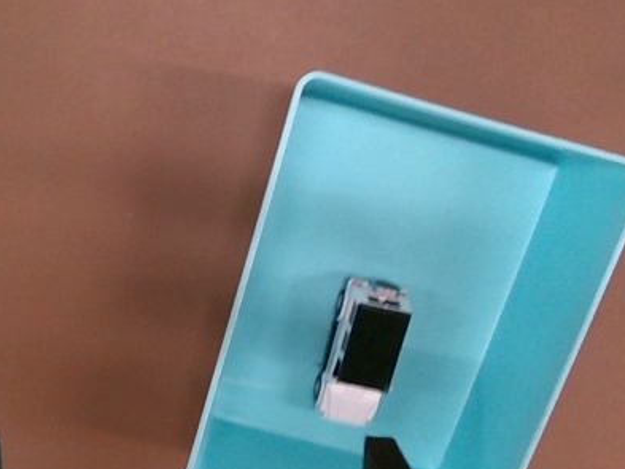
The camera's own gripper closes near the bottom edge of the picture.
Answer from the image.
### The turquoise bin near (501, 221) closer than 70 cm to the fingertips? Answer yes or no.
Yes

